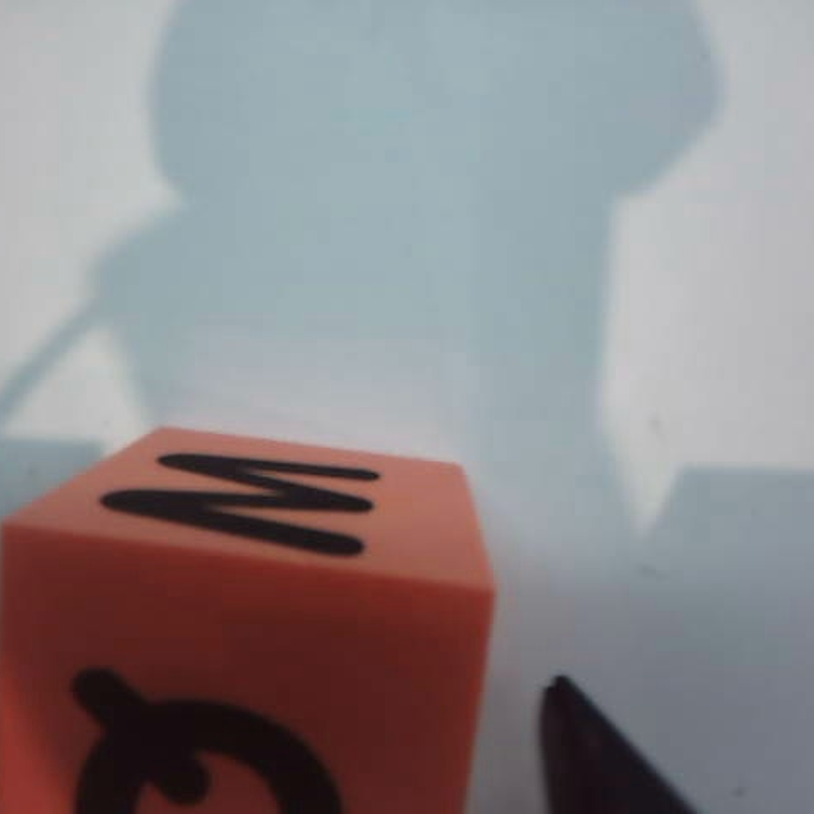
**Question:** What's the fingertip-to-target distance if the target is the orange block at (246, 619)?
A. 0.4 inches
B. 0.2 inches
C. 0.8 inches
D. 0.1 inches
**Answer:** C.

